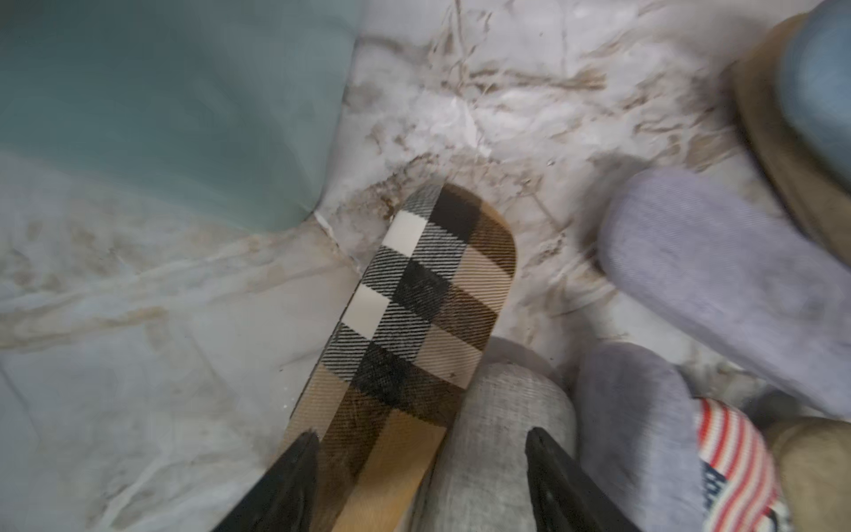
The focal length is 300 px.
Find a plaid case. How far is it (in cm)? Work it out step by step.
Position in the image: (379, 401)
Opposite edges: (333, 331), (461, 396)
Size in pixels = sqrt((461 - 333)**2 + (396 - 331)**2) = 144 px
True size ~ 5.9 cm
Distance = focal length * true size / size in pixels = 300 * 5.9 / 144 = 12.3 cm
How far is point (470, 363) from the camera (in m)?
0.128
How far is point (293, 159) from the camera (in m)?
0.149
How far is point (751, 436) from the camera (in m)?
0.137
